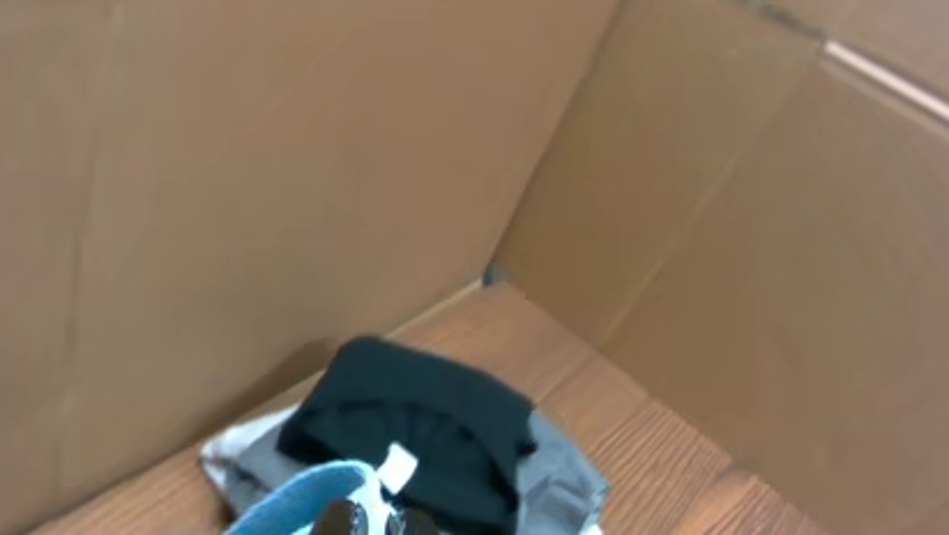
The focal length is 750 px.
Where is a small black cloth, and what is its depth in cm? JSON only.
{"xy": [395, 395], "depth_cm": 66.7}
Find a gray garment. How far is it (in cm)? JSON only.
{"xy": [558, 480], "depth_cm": 68.9}
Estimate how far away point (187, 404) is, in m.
0.668
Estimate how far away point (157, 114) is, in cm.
41.6
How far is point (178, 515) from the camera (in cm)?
64.8
